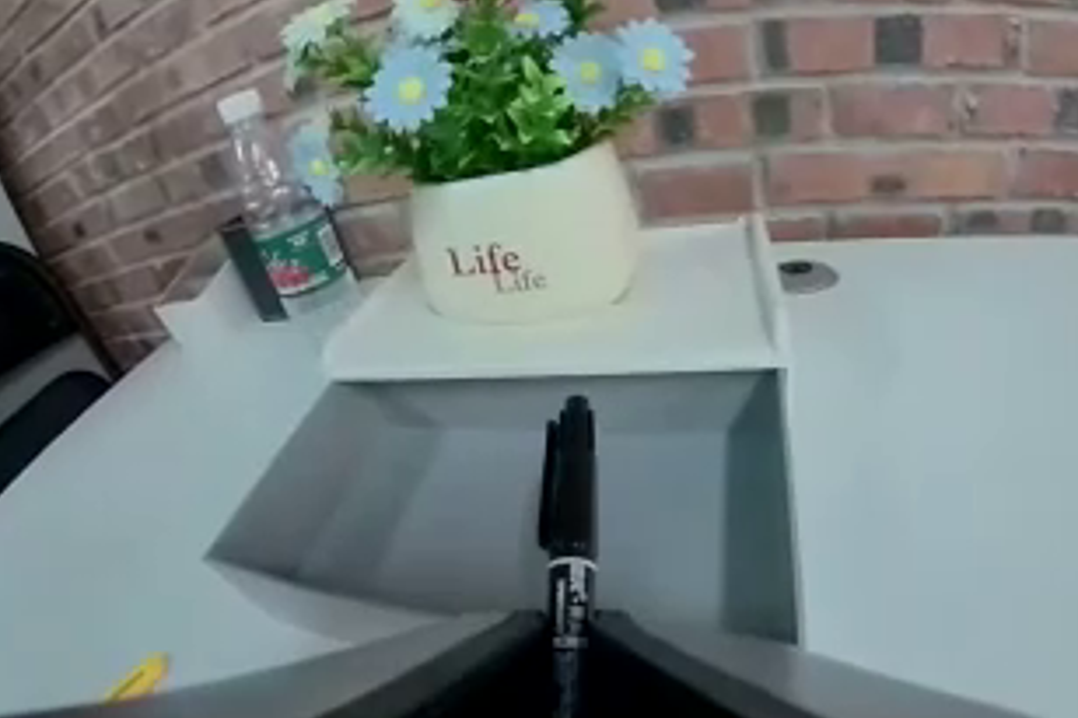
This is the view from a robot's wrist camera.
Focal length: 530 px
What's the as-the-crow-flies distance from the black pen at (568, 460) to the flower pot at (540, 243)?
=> 13.4 centimetres
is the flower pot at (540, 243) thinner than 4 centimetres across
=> No
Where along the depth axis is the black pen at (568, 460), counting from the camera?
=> 14.3 centimetres
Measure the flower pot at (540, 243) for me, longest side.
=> 11.6 centimetres
